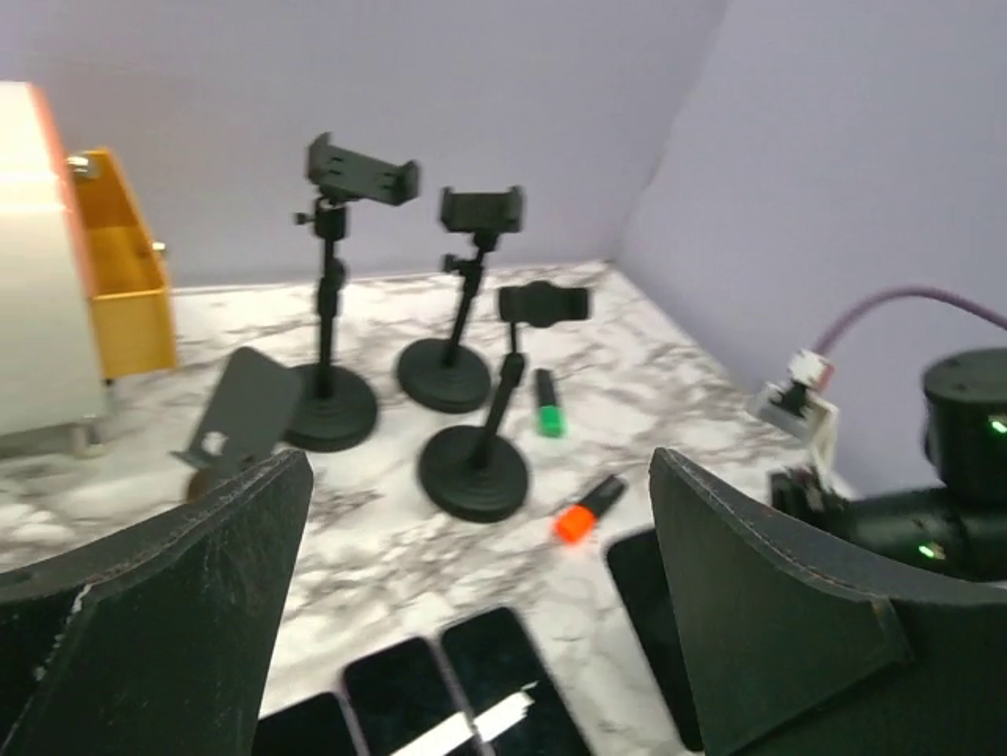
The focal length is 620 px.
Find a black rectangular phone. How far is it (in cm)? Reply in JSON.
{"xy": [400, 700], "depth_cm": 42.0}
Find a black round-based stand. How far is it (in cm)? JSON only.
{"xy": [477, 495], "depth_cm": 56.5}
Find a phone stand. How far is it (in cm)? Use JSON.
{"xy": [438, 370], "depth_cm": 67.9}
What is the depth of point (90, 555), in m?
0.084
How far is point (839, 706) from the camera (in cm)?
6.6
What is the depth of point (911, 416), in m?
0.724
